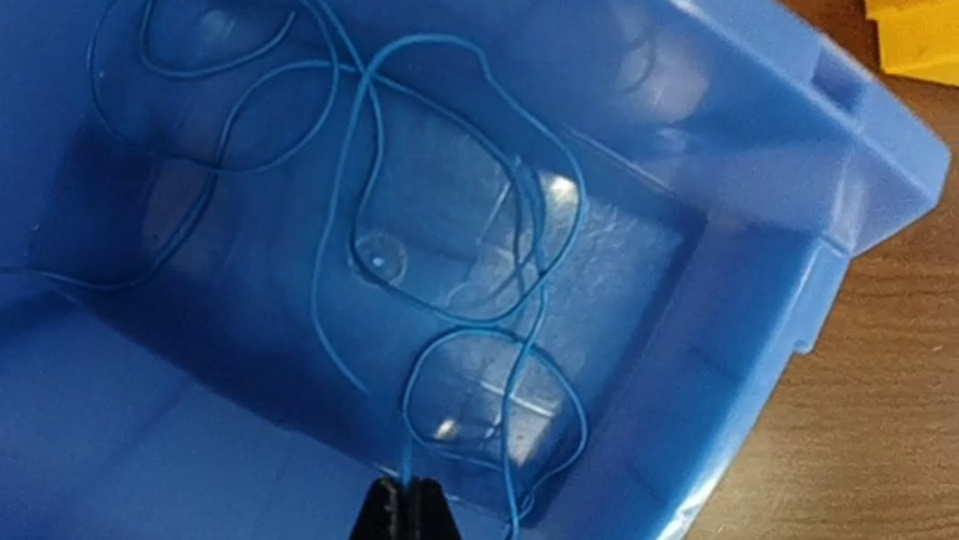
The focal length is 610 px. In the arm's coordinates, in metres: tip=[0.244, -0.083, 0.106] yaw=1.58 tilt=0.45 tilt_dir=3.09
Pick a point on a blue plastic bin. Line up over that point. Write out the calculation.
Blue plastic bin: pixel (815, 103)
Spot straight below the gripper: (396, 368)
Gap right in the image ≈ 0.064 m
Gap up in the image ≈ 0.066 m
Image right, in the arm's axes = (cos(yaw), sin(yaw)) = (cos(1.58), sin(1.58)) = (-0.009, 1.000)
Image up, in the arm's axes = (-sin(yaw), cos(yaw)) = (-1.000, -0.009)
Move = gap right × image right + gap up × image up = 0.064 × (-0.009, 1.000) + 0.066 × (-1.000, -0.009) = (-0.067, 0.063) m
Goal = tip + move = (0.244, -0.083) + (-0.067, 0.063) = (0.177, -0.020) m
Length of the move = √((-0.067)² + 0.063²) = 0.092 m
Already lined up (within 0.02 m)? 0.092 ≥ 0.02, so no
